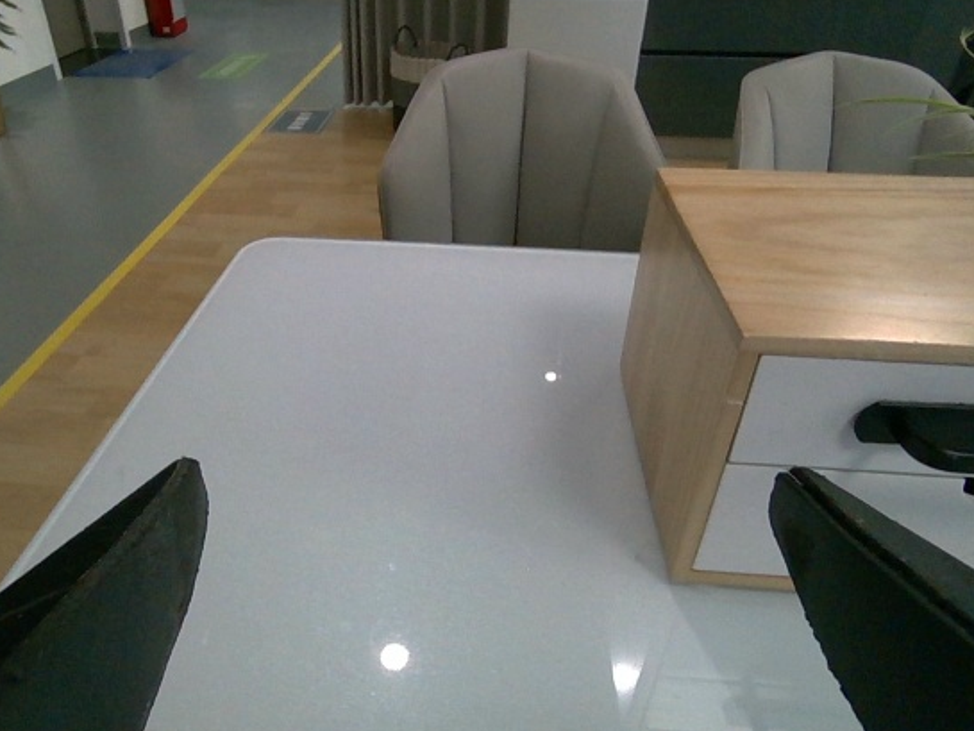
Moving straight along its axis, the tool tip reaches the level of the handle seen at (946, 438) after 8.5 in.
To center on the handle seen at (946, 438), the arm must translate right.
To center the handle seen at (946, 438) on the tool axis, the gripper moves 10.6 in to the right and 6.4 in down.
